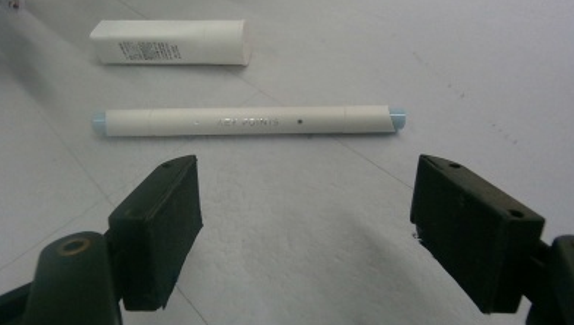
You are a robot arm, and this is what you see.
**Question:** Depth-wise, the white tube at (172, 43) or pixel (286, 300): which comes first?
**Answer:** Pixel (286, 300)

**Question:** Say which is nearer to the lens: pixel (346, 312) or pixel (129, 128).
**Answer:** Pixel (346, 312)

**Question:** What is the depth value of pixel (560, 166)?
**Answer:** About 146 millimetres

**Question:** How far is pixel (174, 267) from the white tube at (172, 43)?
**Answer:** About 137 millimetres

